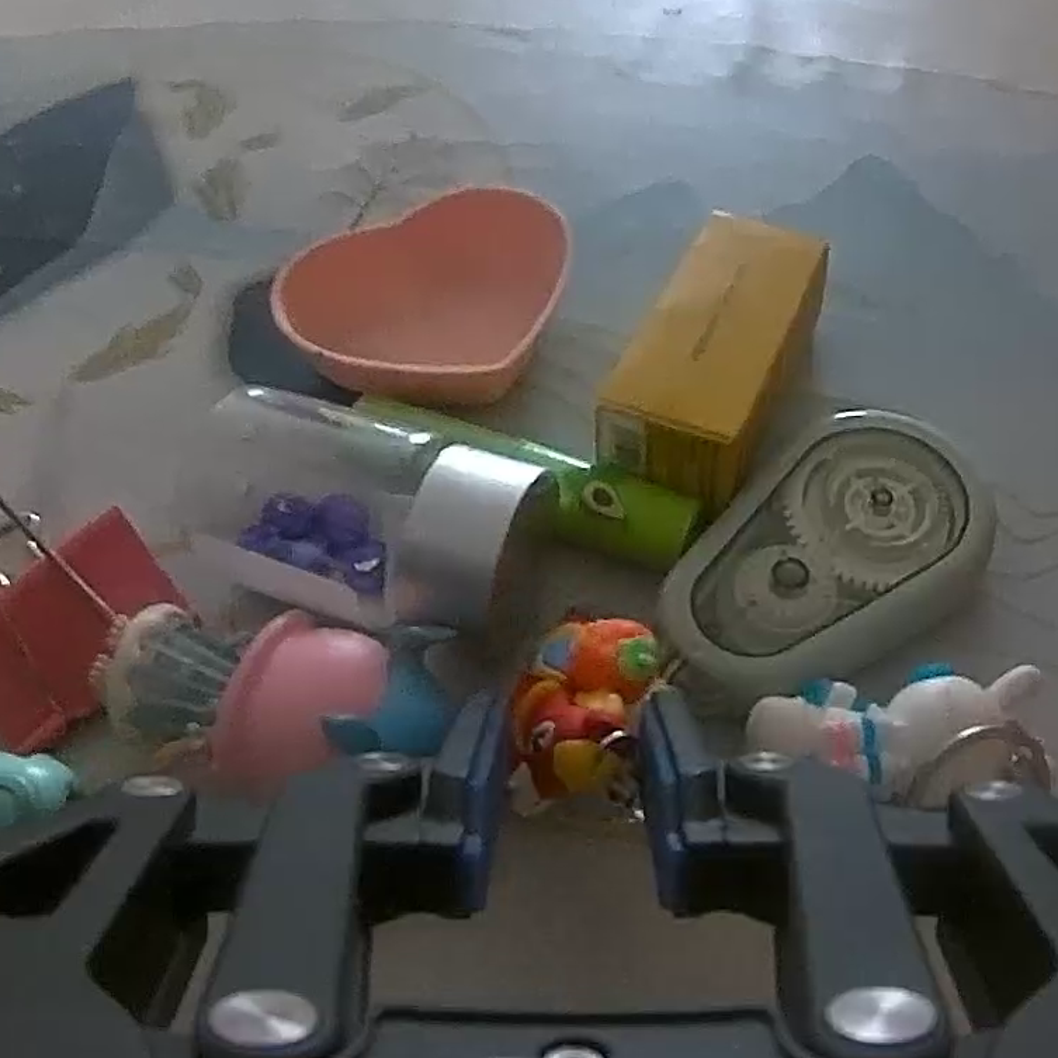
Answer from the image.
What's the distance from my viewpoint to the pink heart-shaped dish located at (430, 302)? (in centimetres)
Somewhere near 25.0 cm.

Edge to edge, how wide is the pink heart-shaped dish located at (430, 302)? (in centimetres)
Something like 7.0 cm.

